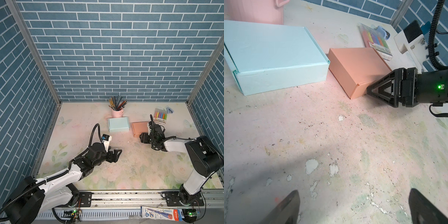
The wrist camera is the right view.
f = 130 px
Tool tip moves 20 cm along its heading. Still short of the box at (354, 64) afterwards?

yes

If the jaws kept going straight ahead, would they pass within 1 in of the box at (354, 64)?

no

